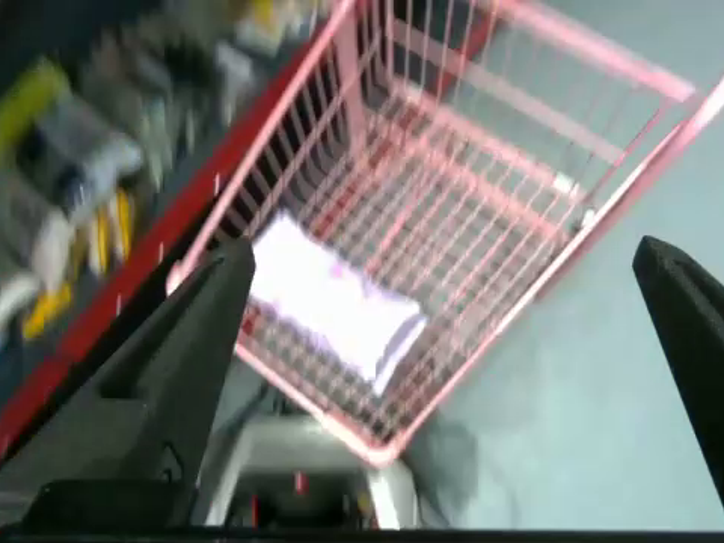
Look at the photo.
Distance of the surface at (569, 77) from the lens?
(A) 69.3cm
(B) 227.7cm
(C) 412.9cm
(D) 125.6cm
D
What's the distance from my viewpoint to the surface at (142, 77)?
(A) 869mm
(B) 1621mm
A
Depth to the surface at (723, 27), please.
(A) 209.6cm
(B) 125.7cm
B
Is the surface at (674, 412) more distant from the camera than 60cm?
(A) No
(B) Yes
B
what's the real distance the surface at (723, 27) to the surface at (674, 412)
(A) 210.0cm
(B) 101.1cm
B
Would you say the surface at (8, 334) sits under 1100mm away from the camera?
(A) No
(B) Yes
B
